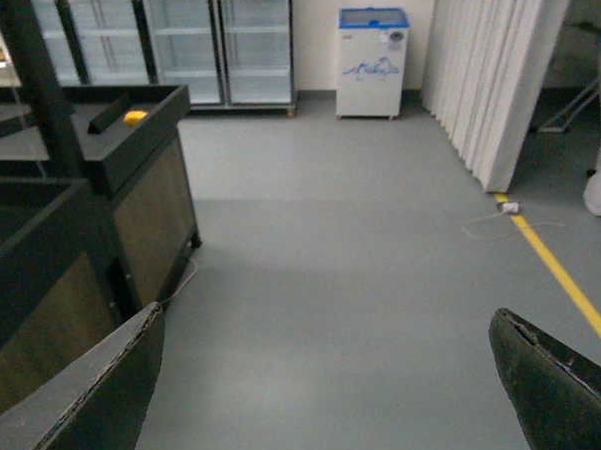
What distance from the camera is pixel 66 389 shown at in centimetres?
6.7

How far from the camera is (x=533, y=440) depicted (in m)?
0.085

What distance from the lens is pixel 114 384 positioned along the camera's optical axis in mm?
74

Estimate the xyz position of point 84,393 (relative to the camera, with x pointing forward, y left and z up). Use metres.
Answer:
(0.067, 0.037, -0.029)

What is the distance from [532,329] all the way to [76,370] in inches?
3.73

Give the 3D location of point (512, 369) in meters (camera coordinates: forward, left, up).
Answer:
(0.090, -0.049, -0.033)

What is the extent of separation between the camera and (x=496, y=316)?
100 mm

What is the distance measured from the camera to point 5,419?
0.203ft

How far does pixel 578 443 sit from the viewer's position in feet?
0.241

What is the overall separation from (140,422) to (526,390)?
0.280 ft

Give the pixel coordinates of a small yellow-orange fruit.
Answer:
(136, 117)

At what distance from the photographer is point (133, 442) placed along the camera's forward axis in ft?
0.276

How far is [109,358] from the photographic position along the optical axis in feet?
0.246

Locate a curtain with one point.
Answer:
(493, 77)

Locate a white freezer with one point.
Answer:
(373,62)

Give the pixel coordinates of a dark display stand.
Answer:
(136, 177)
